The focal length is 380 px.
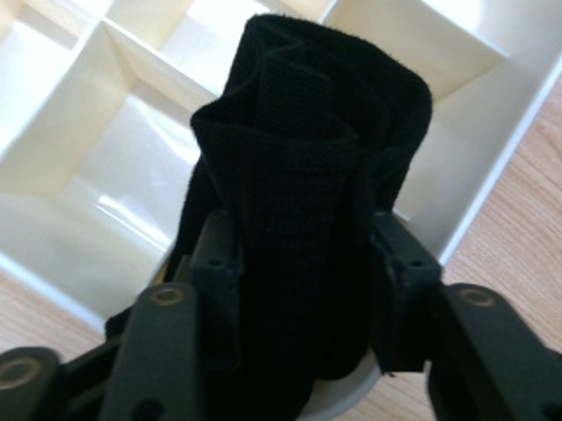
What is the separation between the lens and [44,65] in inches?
6.12

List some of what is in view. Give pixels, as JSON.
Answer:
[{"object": "rolled black cloth", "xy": [306, 149]}]

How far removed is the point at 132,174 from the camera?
0.158 metres

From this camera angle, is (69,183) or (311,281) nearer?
(311,281)

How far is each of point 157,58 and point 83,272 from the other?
0.068m

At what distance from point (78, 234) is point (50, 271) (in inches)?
1.85

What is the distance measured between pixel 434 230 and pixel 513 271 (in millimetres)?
104

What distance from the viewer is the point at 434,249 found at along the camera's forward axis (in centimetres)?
9.4

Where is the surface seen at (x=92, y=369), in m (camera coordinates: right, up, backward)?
(-0.031, -0.026, -0.060)

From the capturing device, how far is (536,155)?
0.588 feet

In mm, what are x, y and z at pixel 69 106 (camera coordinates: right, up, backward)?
(-70, 35, -123)

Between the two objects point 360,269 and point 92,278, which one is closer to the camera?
point 360,269

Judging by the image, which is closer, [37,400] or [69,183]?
[37,400]

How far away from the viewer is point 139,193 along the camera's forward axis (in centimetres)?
15.8

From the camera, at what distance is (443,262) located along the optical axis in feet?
0.286

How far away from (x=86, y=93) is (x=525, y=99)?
0.437ft

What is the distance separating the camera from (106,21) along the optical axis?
112 mm

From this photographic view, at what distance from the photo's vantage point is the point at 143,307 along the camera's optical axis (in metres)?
0.063
